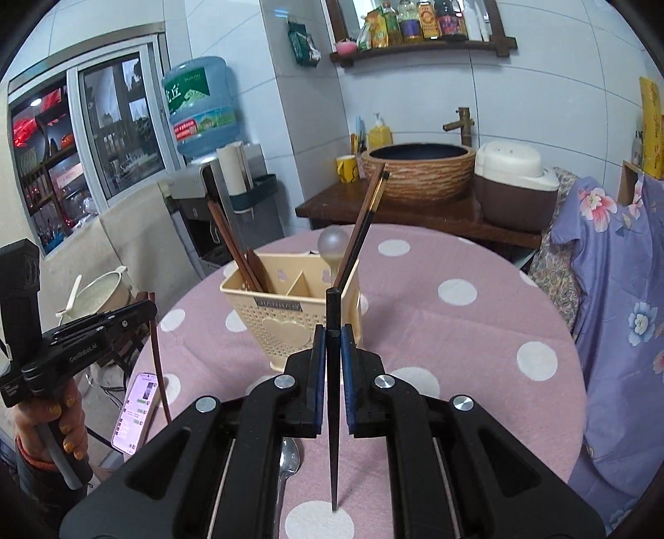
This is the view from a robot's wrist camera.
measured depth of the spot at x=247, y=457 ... 47 mm.
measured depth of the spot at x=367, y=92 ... 916 mm.
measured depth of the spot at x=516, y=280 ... 385 mm.
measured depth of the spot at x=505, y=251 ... 580 mm.
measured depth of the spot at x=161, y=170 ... 889 mm.
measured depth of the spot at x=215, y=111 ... 702 mm.
